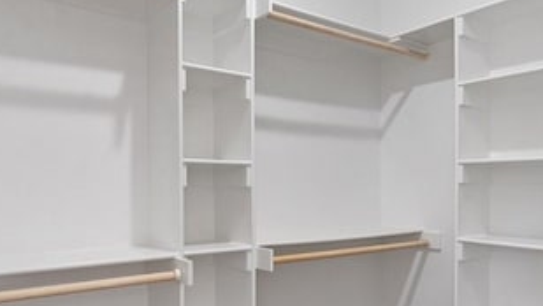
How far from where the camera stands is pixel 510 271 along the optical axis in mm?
2286

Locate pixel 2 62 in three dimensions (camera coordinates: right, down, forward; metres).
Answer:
(-0.98, -0.32, 1.62)

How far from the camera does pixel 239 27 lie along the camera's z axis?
200 cm

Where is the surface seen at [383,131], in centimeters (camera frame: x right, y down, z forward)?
(68, -12, 288)

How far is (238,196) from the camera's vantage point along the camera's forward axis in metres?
1.97

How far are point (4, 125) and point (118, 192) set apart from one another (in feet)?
1.60

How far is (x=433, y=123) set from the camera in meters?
2.64

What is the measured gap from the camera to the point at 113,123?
6.07ft

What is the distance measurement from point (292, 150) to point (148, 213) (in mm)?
915

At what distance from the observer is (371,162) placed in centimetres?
283

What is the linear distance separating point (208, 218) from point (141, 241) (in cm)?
34

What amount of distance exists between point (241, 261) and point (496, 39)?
168cm

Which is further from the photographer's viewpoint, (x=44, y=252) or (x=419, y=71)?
(x=419, y=71)

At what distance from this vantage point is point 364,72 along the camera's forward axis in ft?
9.31

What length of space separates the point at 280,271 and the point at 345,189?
2.10ft

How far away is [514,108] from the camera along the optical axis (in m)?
2.32

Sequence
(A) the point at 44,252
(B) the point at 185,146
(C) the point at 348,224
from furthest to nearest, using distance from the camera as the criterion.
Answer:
1. (C) the point at 348,224
2. (B) the point at 185,146
3. (A) the point at 44,252

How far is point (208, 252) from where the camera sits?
1751 mm

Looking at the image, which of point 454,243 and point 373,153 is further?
point 373,153

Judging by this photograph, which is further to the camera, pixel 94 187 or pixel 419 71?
pixel 419 71

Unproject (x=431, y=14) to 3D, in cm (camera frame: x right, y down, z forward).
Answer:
(89, -77, 273)

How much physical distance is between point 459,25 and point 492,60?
0.30 m

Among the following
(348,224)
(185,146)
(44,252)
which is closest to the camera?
(44,252)
